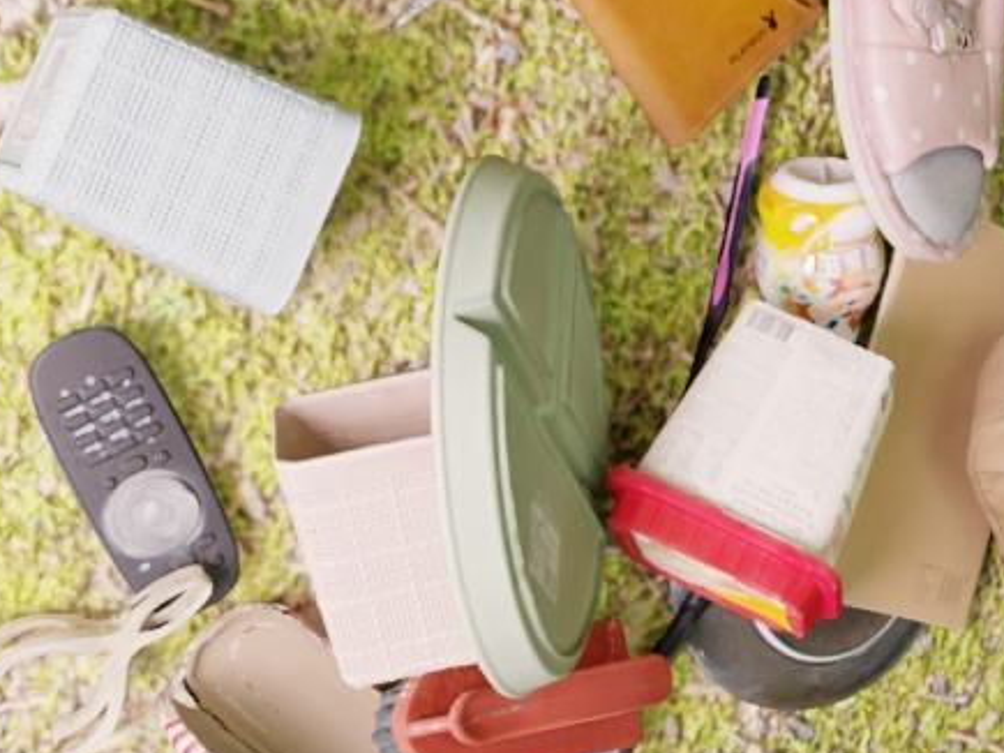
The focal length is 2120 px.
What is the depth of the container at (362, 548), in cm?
92.1
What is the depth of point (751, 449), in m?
0.93
